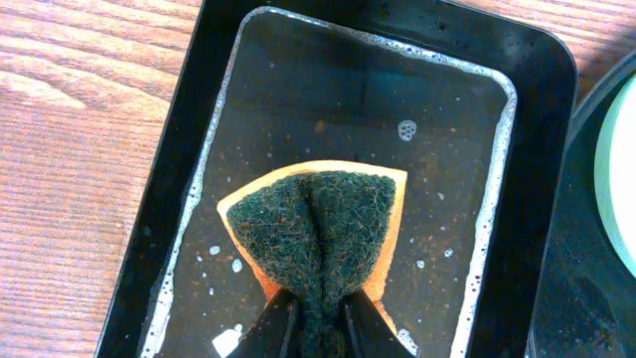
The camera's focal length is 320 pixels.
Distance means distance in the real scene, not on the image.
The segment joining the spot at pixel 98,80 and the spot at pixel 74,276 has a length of 4 in.
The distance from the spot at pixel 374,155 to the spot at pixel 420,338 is 4 in.
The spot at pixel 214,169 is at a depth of 7 in.
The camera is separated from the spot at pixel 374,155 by 7 in.
